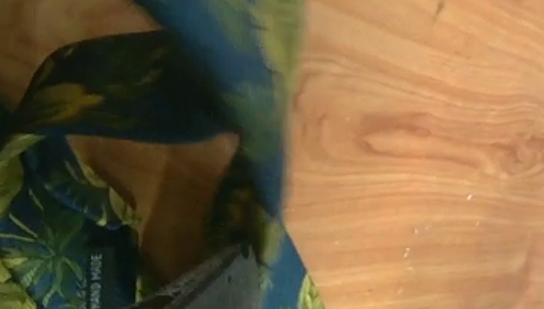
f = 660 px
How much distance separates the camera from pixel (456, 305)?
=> approximately 14.4 inches
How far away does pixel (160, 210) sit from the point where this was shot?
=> approximately 8.4 inches
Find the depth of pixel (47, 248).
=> approximately 7.1 inches
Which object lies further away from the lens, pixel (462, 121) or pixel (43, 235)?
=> pixel (462, 121)
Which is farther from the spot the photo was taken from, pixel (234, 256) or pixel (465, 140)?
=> pixel (465, 140)
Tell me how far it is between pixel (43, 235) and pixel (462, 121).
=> approximately 8.0 inches
